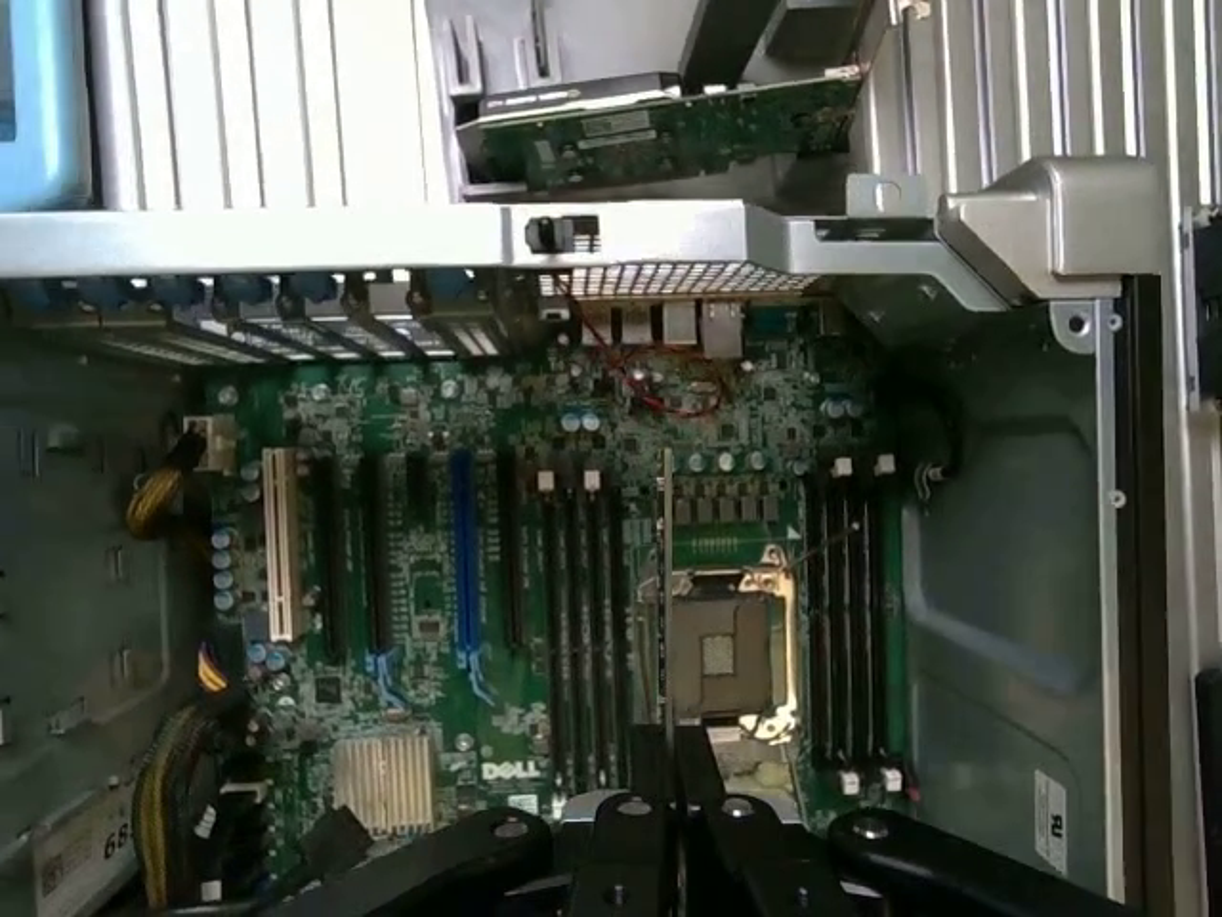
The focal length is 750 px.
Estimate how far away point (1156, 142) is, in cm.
38.6
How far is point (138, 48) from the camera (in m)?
0.351
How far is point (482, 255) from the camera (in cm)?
19.8
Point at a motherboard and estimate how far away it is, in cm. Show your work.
Position in the image: (451, 539)
Edges: (217, 612), (898, 558)
Apparent size = sqrt((898 - 217)^2 + (612 - 558)^2) = 683 px
Actual size ≈ 31.9 cm
Depth = focal length * actual size / apparent size = 750 * 31.9 / 683 = 35.0 cm
